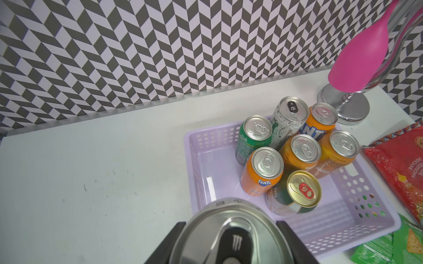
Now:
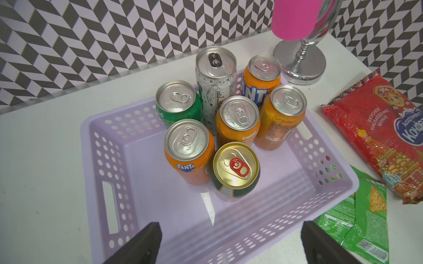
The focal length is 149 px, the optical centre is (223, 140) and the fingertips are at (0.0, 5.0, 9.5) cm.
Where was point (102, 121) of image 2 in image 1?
[195, 135]
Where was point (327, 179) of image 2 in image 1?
[368, 214]
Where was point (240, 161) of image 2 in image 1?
[307, 186]
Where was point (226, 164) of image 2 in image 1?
[296, 187]
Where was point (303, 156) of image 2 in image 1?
[345, 189]
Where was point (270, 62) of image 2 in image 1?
[329, 109]
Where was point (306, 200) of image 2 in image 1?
[346, 228]
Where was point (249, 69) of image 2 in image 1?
[312, 112]
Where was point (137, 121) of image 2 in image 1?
[214, 137]
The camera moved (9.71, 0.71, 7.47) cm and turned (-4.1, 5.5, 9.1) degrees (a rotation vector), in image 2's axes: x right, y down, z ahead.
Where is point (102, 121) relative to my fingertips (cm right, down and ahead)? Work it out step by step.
Same point in image 1: (195, 135)
Lens distortion: small
Corrected for the turn = (195, 135) rotated by (4.1, -5.5, -9.1) degrees = (178, 130)
Parallax in x = 178 - 102 = 76 px
Pixels from centre = 178 - 223 = -45 px
Depth = (focal length * move right - pixels from centre * move ahead) / parallax = (149 * 9.71 - (-45) * 7.47) / 76 = (1446.79 - (-336.15)) / 76 = 1782.94 / 76 = 23.5 cm
Right of the camera: about -19.2 cm
Down from the camera: about -2.9 cm
Offset = (right, down, depth) - fingertips = (-19.2, -2.9, 23.5) - (0.0, 5.0, 9.5) = (-19.2, -7.9, 14.0) cm
Is that point where the fingertips would close? no
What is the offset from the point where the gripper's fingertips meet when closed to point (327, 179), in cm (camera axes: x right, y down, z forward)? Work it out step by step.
Same point in image 1: (368, 214)
Lens distortion: small
Corrected for the turn = (368, 214) rotated by (4.1, -5.5, -9.1) degrees = (347, 176)
Parallax in x = 347 - 327 = 20 px
Pixels from centre = 347 - 223 = 124 px
Depth = (focal length * move right - pixels from centre * move ahead) / parallax = (149 * 9.71 - 124 * 7.47) / 20 = (1446.79 - 926.28) / 20 = 520.51 / 20 = 26.0 cm
Right of the camera: about 18.2 cm
Down from the camera: about 6.3 cm
Offset = (right, down, depth) - fingertips = (18.2, 6.3, 26.0) - (0.0, 5.0, 9.5) = (18.2, 1.3, 16.5) cm
Is that point where the fingertips would close? no
